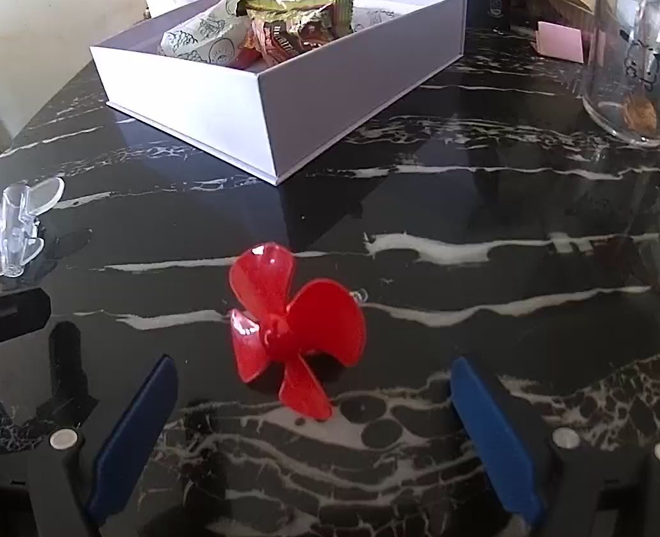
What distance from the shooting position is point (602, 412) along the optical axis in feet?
0.355

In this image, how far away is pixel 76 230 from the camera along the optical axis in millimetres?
187

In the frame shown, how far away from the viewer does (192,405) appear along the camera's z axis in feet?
0.408

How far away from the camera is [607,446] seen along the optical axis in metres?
0.100

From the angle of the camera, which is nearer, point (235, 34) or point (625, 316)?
point (625, 316)

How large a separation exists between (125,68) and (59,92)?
231mm

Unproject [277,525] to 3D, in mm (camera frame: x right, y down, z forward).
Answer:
(-14, 76, 98)

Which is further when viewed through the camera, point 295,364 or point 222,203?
point 222,203

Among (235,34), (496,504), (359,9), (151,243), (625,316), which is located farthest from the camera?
(359,9)

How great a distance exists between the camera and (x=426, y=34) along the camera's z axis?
233 millimetres

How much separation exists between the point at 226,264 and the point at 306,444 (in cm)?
8.3

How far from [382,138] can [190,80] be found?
0.112 meters

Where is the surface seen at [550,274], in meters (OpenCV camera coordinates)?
(0.092, 0.004, 0.147)

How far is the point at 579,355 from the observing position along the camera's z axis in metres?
0.123

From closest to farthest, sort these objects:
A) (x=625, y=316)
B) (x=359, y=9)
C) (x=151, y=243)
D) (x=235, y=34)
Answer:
(x=625, y=316) < (x=151, y=243) < (x=235, y=34) < (x=359, y=9)

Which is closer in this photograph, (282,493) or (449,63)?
(282,493)

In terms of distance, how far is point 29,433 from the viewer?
0.114 m

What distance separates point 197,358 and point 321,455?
0.188ft

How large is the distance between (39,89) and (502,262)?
2.875 feet

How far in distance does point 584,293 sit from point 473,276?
0.051 m

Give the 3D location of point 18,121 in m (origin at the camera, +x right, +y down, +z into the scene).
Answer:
(-0.697, -0.321, 0.631)

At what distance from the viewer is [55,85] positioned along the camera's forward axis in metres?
0.588

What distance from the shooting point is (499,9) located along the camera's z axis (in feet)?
1.124
